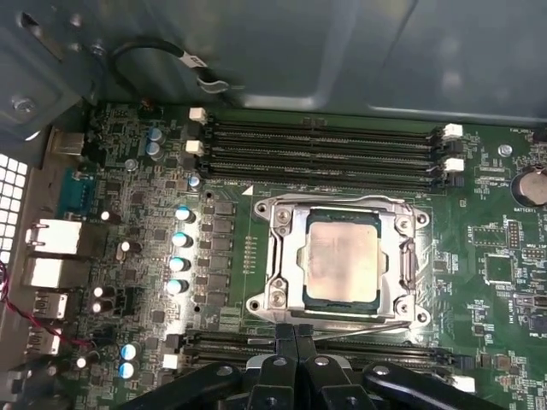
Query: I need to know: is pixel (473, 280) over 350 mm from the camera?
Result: no
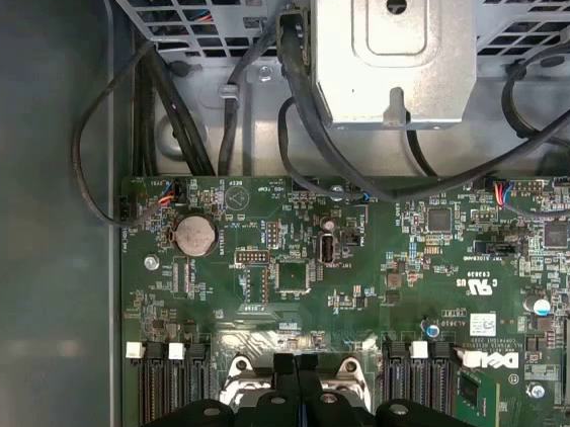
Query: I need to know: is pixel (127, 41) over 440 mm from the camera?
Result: no
